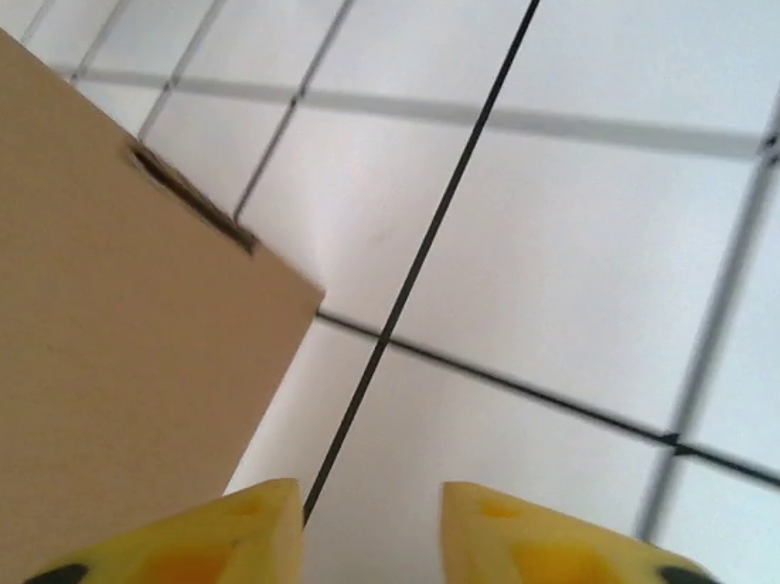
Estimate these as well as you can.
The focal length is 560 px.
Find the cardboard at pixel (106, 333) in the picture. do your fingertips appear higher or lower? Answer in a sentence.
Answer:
The fingertips are lower in the picture.
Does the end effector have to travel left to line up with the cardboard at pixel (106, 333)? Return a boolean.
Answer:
true
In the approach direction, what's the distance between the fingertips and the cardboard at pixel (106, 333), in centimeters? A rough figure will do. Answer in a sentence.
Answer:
Along the gripper's pointing direction, the cardboard at pixel (106, 333) lies ahead of the fingertips by 6 cm.
